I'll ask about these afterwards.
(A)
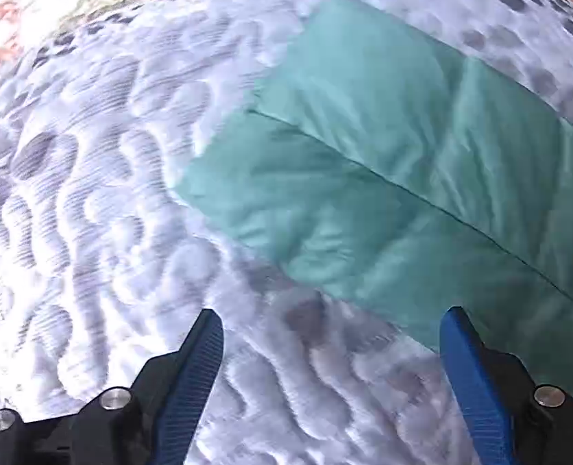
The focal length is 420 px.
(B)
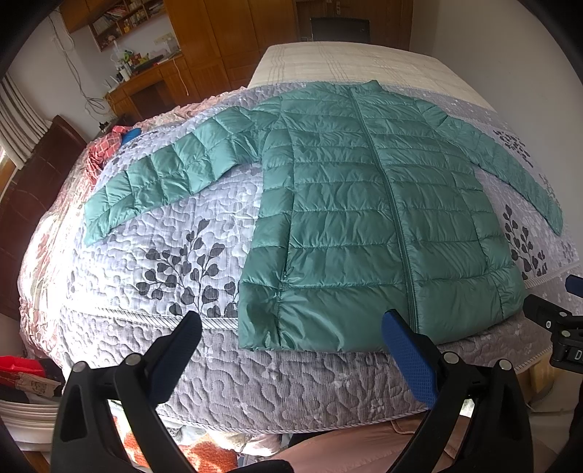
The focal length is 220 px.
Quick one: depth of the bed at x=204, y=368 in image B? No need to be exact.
Approx. 254 mm
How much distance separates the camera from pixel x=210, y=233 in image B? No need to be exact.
Approx. 339 mm
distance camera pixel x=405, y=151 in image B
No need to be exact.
Approx. 350 mm
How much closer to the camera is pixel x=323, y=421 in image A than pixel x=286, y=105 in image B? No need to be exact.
297 mm
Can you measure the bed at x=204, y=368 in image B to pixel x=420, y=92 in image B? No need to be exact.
Approx. 886 mm
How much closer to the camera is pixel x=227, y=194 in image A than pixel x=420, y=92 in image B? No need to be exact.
373 mm
